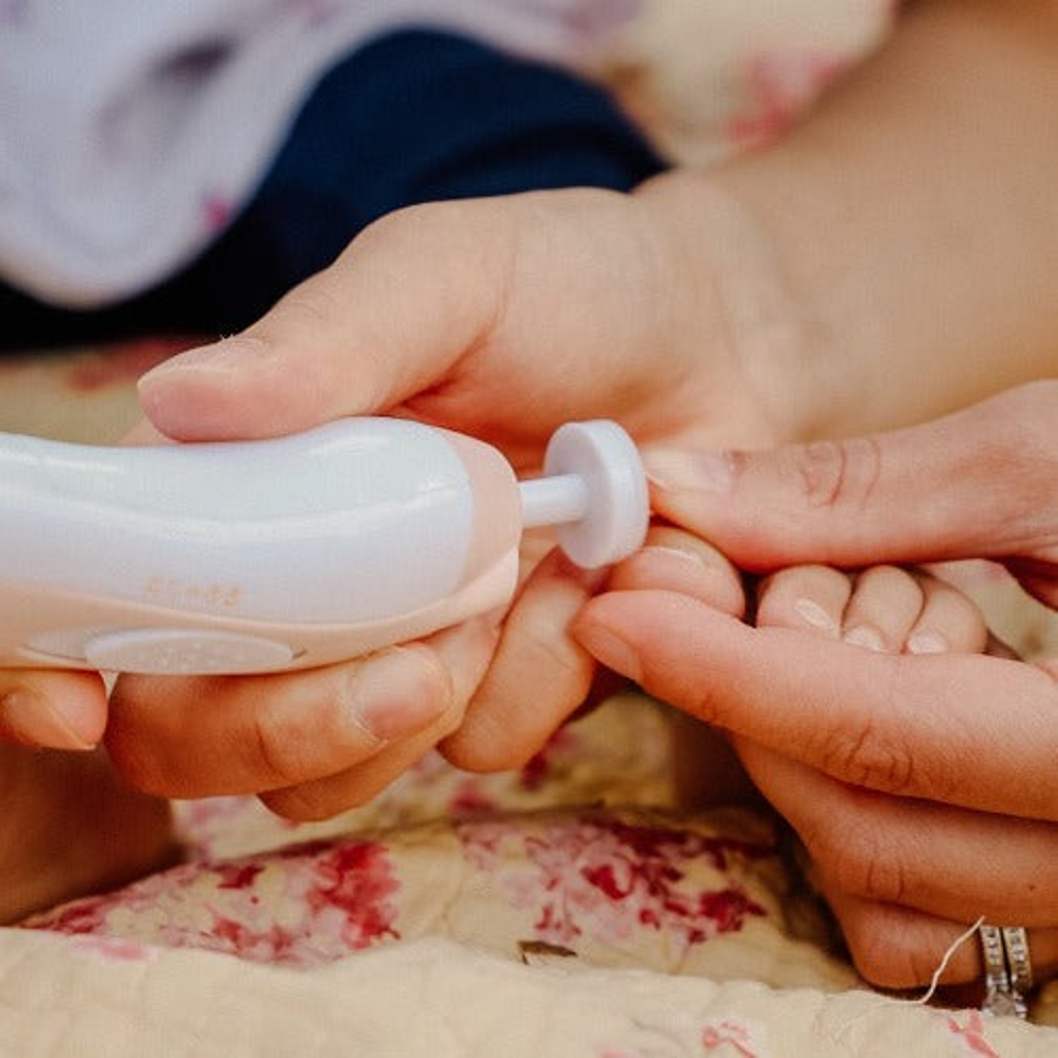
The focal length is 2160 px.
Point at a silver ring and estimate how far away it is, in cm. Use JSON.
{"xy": [1006, 970], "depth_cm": 37.3}
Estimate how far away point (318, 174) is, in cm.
50.0
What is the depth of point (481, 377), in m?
0.404
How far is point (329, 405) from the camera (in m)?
0.342
